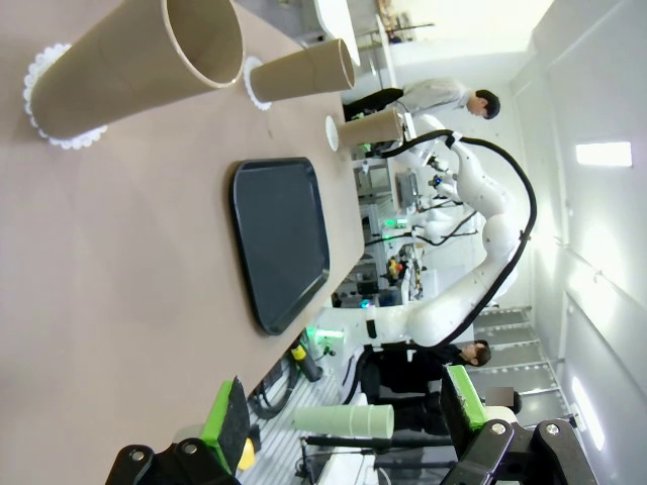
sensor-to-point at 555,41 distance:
2510 mm
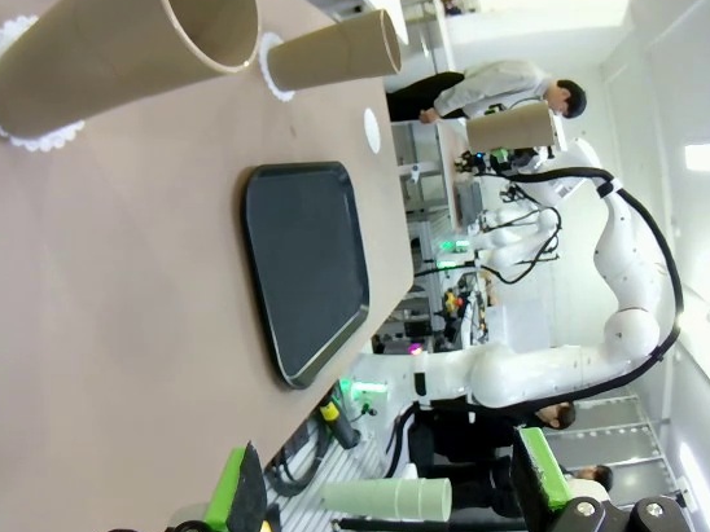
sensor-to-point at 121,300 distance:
317 mm
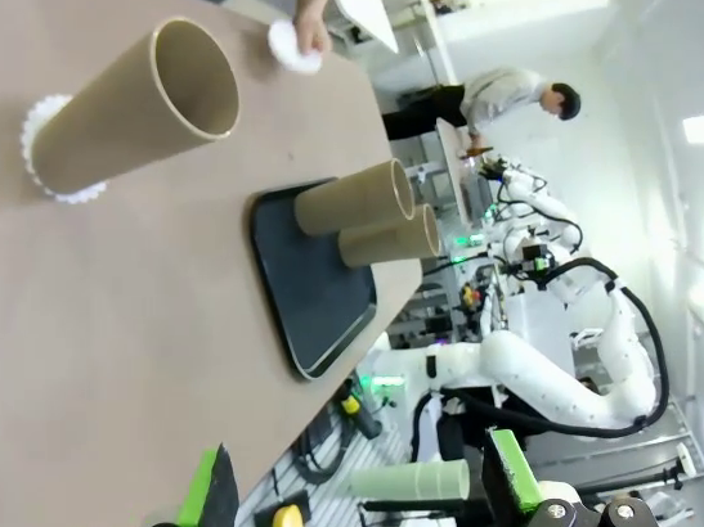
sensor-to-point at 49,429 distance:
274 mm
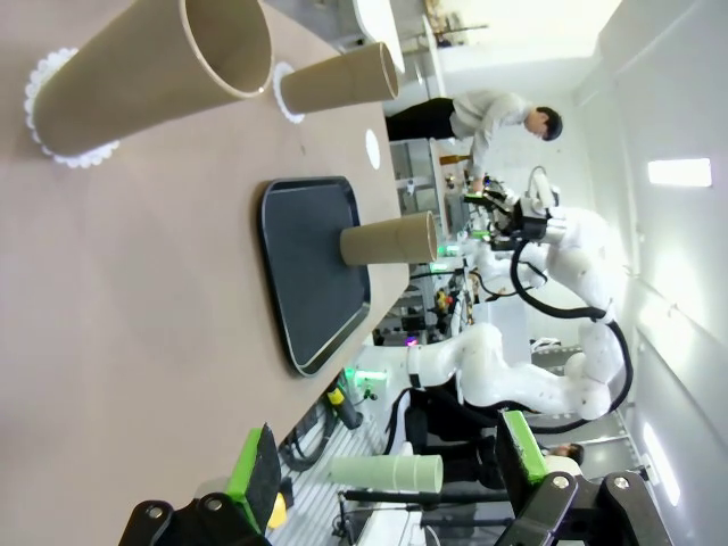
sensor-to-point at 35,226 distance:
212 mm
